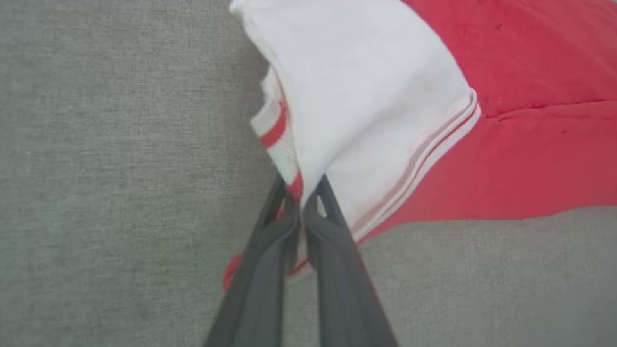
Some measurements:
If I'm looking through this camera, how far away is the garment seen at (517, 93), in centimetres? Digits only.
24.0
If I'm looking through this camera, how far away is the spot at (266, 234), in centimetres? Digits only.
7.9
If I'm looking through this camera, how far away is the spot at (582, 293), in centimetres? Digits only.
23.9
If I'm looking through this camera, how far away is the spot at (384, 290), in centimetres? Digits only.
18.8
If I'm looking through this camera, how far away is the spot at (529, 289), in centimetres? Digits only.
22.2
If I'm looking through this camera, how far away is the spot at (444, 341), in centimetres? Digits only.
19.7
